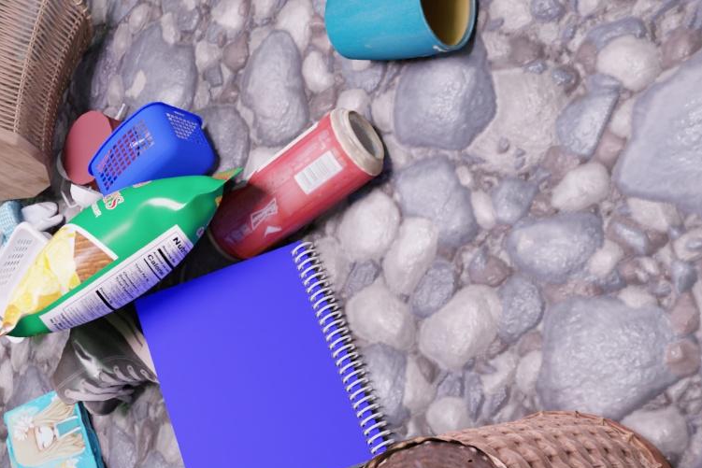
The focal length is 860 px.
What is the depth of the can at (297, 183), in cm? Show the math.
Endpoints: (213, 244), (374, 128)
True span ~ 17.8 cm
Apparent span = sqrt((374 - 213)**2 + (244 - 128)**2) = 198 px
Depth = focal length * true span / apparent span = 860 * 17.8 / 198 = 77.3 cm
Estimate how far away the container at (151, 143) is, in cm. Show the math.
Endpoints: (87, 168), (211, 143)
True span ~ 12.8 cm
Apparent span = sqrt((211 - 87)**2 + (168 - 143)**2) = 126 px
Depth = focal length * true span / apparent span = 860 * 12.8 / 126 = 87.4 cm
